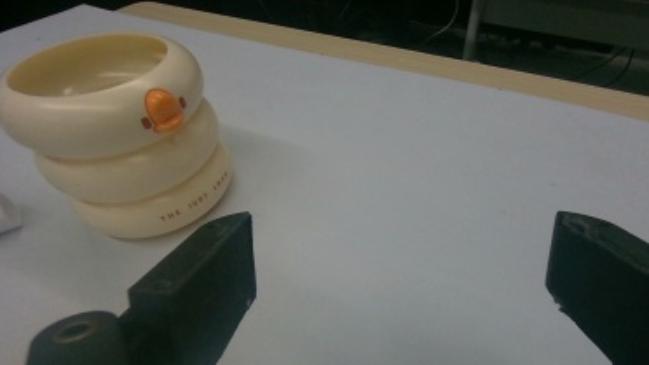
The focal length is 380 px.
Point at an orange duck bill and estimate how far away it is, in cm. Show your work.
Position in the image: (163, 110)
Edges: (163, 89), (163, 131)
Size in the image = 131 − 89 = 42 px
Real size ≈ 2.1 cm
Depth = focal length × real size ÷ size in the image = 380 × 2.1 ÷ 42 = 19.0 cm
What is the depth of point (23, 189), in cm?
27.8
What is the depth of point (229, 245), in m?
0.081
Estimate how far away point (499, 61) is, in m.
1.741
